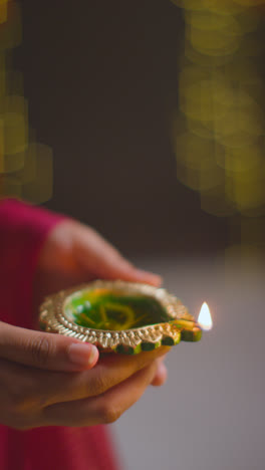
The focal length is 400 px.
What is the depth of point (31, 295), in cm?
30.2
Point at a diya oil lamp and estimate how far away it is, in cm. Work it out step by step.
Pixel: (119, 316)
Edge pixels: (41, 308), (202, 322)
Span in pixels = sqrt((202 - 41)^2 + (322 - 308)^2) = 162 px
Real span ≈ 8.7 cm
Depth = focal length * real span / span in pixels = 400 * 8.7 / 162 = 21.5 cm
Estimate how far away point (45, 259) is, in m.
0.31
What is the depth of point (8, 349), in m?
0.18
